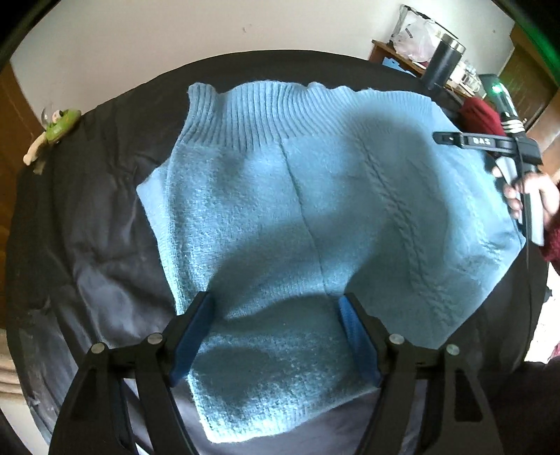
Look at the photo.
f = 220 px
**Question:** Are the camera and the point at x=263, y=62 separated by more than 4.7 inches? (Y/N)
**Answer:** Y

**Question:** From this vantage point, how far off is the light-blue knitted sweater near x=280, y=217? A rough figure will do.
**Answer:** Around 6 inches

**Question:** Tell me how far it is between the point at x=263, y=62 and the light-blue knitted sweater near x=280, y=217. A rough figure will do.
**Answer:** Around 12 inches

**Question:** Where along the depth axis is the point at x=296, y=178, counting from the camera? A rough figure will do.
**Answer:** Around 6 inches

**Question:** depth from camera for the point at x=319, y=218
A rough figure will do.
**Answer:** Around 6 inches

